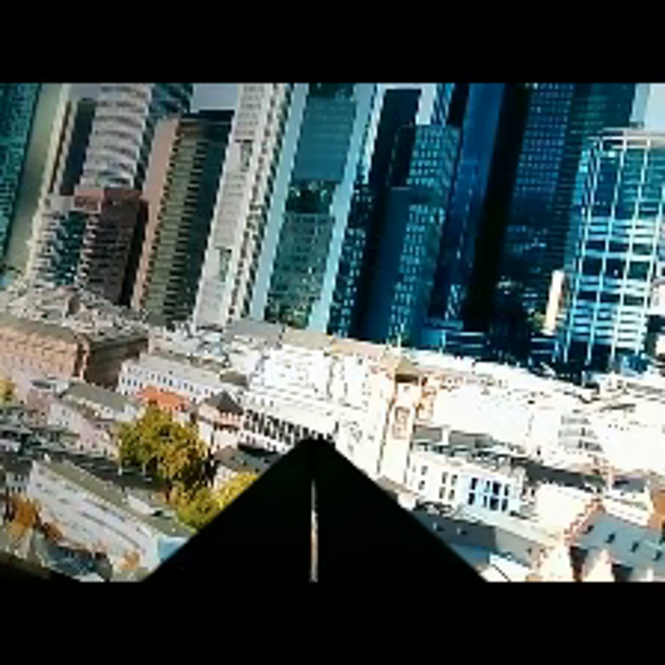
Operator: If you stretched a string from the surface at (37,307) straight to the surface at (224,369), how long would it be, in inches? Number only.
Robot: 6.9
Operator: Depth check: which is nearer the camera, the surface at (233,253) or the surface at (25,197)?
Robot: surface at (233,253)
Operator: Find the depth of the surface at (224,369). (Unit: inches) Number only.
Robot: 18.5
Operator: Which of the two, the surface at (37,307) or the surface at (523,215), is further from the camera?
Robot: surface at (37,307)
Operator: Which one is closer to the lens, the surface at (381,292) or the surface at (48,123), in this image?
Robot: surface at (381,292)
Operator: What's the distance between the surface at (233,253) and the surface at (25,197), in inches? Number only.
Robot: 7.8
